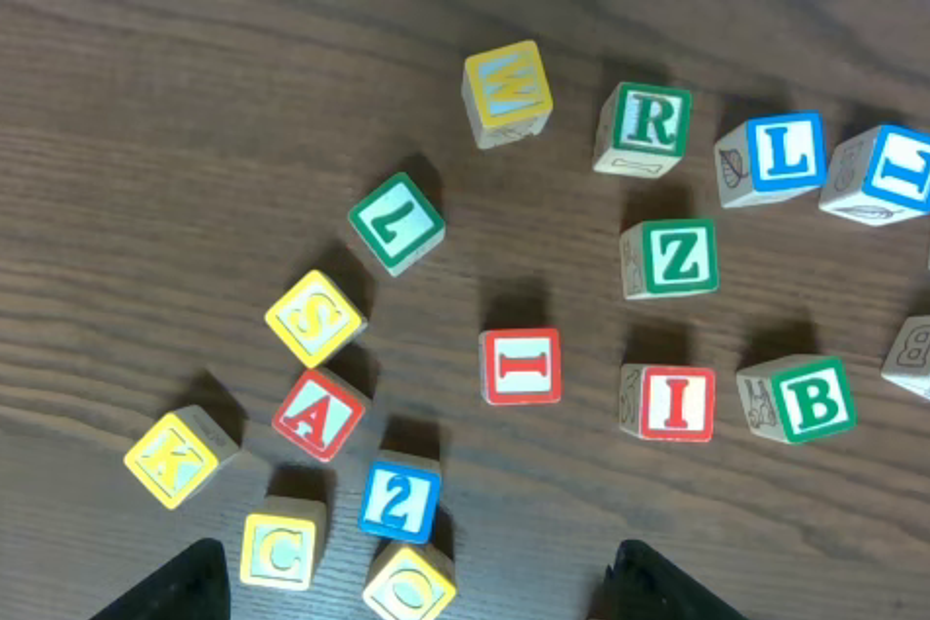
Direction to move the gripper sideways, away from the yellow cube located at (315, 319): right.
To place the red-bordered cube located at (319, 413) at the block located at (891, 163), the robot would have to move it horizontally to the right in the image.
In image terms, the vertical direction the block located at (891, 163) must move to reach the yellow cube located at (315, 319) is down.
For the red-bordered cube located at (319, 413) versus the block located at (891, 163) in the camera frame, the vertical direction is down.
